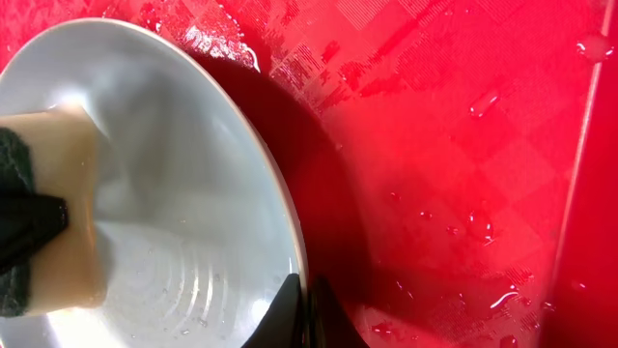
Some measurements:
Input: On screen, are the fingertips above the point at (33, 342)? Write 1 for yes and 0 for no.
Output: 1
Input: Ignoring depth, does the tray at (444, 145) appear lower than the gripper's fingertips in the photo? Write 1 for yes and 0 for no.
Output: 0
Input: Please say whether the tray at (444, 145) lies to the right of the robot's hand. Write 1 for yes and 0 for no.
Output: 1
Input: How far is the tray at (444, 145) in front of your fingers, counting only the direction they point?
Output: Approximately 0.3 in
